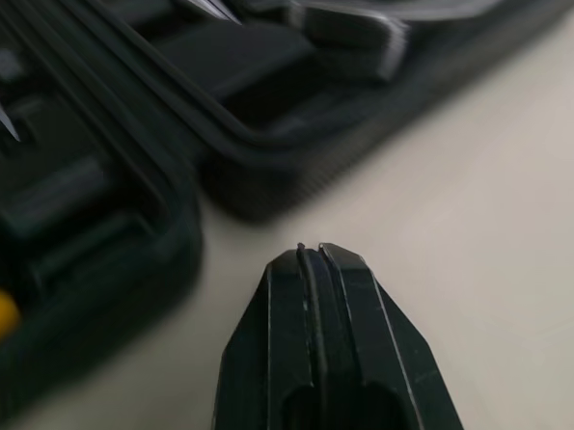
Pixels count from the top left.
The depth at point [324, 268] is 3.0 inches.
From where the picture was taken, point [139, 268] is about 3.0 inches away.
In this image, point [251, 3] is behind point [136, 108] by roughly 1.4 inches.
Point [54, 147] is at a depth of 4.1 inches.
The 3D distance between point [251, 3] and point [136, 108] comes to 2.6 inches.
From where the picture was taken, point [295, 282] is about 2.8 inches away.
The z-distance from the camera to point [451, 43] is 4.7 inches.
